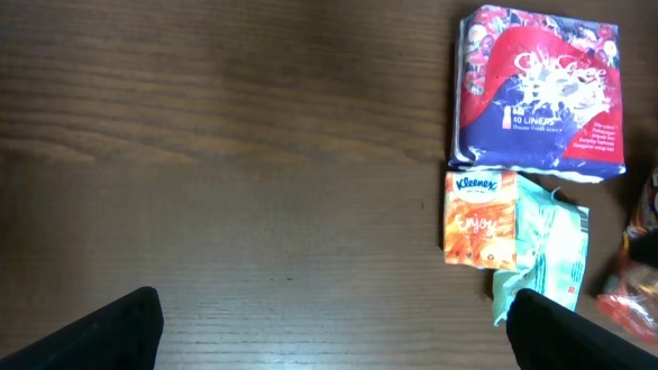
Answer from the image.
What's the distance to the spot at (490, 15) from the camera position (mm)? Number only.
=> 270
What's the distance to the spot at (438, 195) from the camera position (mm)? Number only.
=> 311
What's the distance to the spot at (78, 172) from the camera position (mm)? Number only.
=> 274
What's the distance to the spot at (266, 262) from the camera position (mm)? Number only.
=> 288
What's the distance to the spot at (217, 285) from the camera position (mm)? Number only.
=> 282
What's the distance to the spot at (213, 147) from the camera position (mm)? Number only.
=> 289
